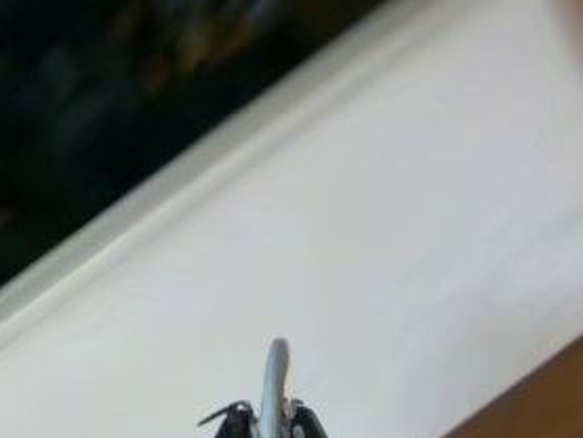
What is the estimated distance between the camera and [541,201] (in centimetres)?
64.6

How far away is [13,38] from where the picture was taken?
7.300 ft

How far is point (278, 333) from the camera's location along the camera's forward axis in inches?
23.90

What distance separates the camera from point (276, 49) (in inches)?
92.57

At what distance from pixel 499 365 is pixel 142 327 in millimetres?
358

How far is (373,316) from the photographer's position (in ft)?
2.070

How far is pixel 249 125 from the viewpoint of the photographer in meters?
0.557

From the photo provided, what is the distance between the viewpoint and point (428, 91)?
0.583 metres

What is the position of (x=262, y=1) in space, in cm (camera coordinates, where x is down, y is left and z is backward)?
(-73.3, 10.2, -229.7)

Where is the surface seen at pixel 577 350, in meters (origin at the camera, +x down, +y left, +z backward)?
(0.128, -0.278, -0.678)

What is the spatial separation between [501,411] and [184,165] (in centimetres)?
38.9

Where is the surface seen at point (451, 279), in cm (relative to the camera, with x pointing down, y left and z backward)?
(5.6, -14.7, -64.3)

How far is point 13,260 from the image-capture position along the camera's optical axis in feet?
7.412

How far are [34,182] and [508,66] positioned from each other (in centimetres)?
198.4

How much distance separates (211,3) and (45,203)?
0.903 meters

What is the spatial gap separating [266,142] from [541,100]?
0.828 ft

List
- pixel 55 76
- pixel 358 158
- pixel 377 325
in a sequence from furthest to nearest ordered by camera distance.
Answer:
pixel 55 76 → pixel 377 325 → pixel 358 158

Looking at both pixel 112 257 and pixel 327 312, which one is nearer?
pixel 112 257

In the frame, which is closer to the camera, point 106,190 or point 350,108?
point 350,108

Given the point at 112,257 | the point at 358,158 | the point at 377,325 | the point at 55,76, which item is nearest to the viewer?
the point at 112,257

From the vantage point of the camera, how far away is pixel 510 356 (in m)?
0.690

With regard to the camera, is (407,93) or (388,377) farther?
(388,377)

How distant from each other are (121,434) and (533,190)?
0.433 metres
